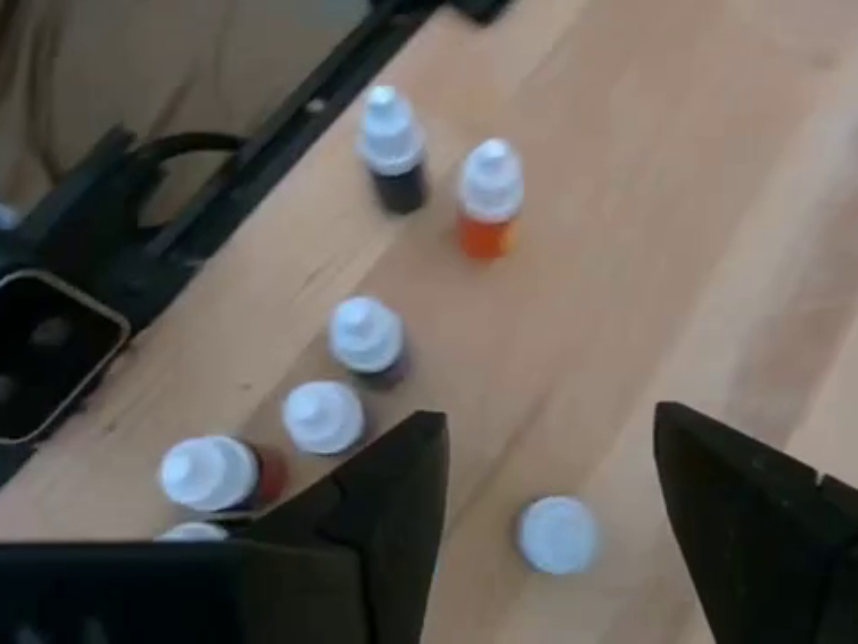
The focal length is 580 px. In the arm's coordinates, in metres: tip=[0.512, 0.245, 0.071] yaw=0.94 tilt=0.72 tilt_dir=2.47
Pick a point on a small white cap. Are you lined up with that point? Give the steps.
Small white cap: pixel (556, 519)
Going straight down, the gripper lands at: (526, 468)
Offset right in the picture ≈ 0.003 m
Offset up in the picture ≈ -0.016 m
Picture right, in the arm's axes = (cos(yaw), sin(yaw)) = (cos(0.94), sin(0.94)) = (0.590, 0.808)
Picture up, in the arm's axes = (-sin(yaw), cos(yaw)) = (-0.808, 0.590)
Move = offset right * picture right + offset up * picture up = 0.003 * (0.590, 0.808) + (-0.016) * (-0.808, 0.590) = (0.015, -0.007) m
Goal = tip + move = (0.512, 0.245) + (0.015, -0.007) = (0.527, 0.238) m
Distance to move = sqrt(0.015^2 + (-0.007)^2) = 0.017 m
Lined up (within 0.02 m)? 0.017 < 0.02, so yes
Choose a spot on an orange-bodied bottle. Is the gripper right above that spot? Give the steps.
Orange-bodied bottle: pixel (492, 169)
Going straight down, the gripper lands at: (526, 468)
Offset right in the picture ≈ -0.011 m
Offset up in the picture ≈ 0.073 m
Picture right, in the arm's axes = (cos(yaw), sin(yaw)) = (cos(0.94), sin(0.94)) = (0.590, 0.808)
Picture up, in the arm's axes = (-sin(yaw), cos(yaw)) = (-0.808, 0.590)
Move = offset right * picture right + offset up * picture up = -0.011 * (0.590, 0.808) + 0.073 * (-0.808, 0.590) = (-0.065, 0.034) m
Goal = tip + move = (0.512, 0.245) + (-0.065, 0.034) = (0.447, 0.279) m
Distance to move = sqrt((-0.065)^2 + 0.034^2) = 0.073 m
Lined up (within 0.02 m)? 0.073 >= 0.02, so no
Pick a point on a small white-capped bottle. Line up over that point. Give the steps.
Small white-capped bottle: pixel (390, 145)
Going straight down, the gripper lands at: (526, 468)
Offset right in the picture ≈ -0.040 m
Offset up in the picture ≈ 0.082 m
Picture right, in the arm's axes = (cos(yaw), sin(yaw)) = (cos(0.94), sin(0.94)) = (0.590, 0.808)
Picture up, in the arm's axes = (-sin(yaw), cos(yaw)) = (-0.808, 0.590)
Move = offset right * picture right + offset up * picture up = -0.040 * (0.590, 0.808) + 0.082 * (-0.808, 0.590) = (-0.090, 0.016) m
Goal = tip + move = (0.512, 0.245) + (-0.090, 0.016) = (0.422, 0.261) m
Distance to move = sqrt((-0.090)^2 + 0.016^2) = 0.091 m
Lined up before moving (within 0.02 m)? 0.091 >= 0.02, so no
